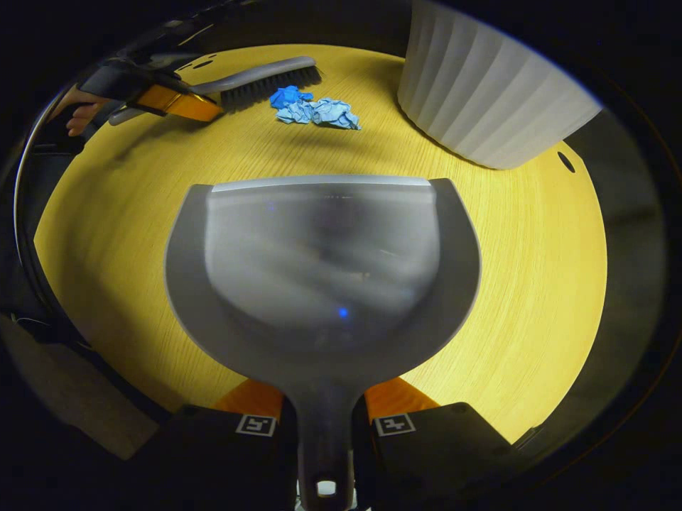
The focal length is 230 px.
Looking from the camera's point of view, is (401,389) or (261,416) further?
(401,389)

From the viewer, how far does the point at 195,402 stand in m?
0.132

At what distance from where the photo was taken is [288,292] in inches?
5.99

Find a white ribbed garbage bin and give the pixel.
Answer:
(482,99)

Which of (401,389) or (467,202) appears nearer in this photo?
(401,389)

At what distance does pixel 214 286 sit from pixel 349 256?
0.337ft

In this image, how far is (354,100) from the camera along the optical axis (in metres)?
0.212

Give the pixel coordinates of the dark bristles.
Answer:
(269,79)

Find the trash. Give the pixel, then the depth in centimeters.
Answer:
[313,110], 18.5 centimeters

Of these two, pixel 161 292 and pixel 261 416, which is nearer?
pixel 261 416

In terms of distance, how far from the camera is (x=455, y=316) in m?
0.116

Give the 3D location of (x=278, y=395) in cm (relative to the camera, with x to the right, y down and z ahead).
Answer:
(-2.9, 7.8, 8.8)

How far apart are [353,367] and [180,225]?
0.158m

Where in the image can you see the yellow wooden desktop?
(532,284)

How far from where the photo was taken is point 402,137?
0.202 meters

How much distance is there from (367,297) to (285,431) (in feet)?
0.363

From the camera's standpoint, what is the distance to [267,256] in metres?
0.158

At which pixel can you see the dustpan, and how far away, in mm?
(319, 284), 155 mm

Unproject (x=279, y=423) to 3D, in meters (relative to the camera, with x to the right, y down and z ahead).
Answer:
(-0.023, 0.077, 0.065)

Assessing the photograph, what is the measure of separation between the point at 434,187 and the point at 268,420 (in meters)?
0.205

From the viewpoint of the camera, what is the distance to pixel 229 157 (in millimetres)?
185

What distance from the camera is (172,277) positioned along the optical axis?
0.113 meters
